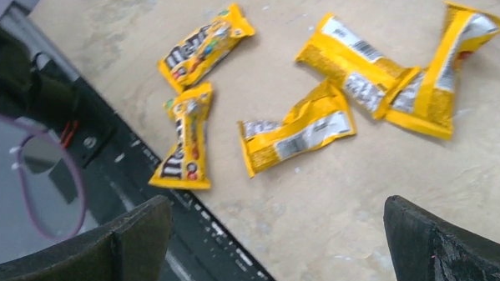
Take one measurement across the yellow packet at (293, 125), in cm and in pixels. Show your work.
Real size ≈ 11.5 cm
Edge pixels: (242, 148), (347, 103)
Size in the image = √((347 - 242)² + (148 - 103)²) = 114 px
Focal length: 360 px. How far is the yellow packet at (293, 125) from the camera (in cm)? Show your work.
Depth = focal length · real size / size in the image = 360 · 11.5 / 114 = 36.3 cm
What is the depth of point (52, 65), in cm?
55.7
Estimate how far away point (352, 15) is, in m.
0.396
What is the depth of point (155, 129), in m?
0.459
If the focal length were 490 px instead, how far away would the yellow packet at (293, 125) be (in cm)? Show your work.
Depth = focal length · real size / size in the image = 490 · 11.5 / 114 = 49.4 cm
